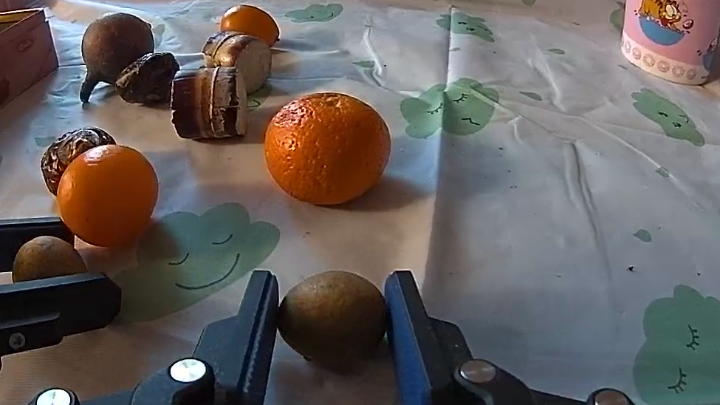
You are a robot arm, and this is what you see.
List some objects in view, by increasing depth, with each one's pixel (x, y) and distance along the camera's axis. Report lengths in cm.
small orange fruit: [107, 195], 13.8 cm
large orange mandarin: [326, 148], 15.3 cm
dark dried mushroom: [54, 161], 16.7 cm
brown sugarcane piece: [207, 103], 19.1 cm
dark dried mushroom: [148, 80], 22.4 cm
brown root vegetable: [249, 55], 23.4 cm
dark dried mushroom: [111, 43], 23.6 cm
small orange fruit: [252, 21], 28.4 cm

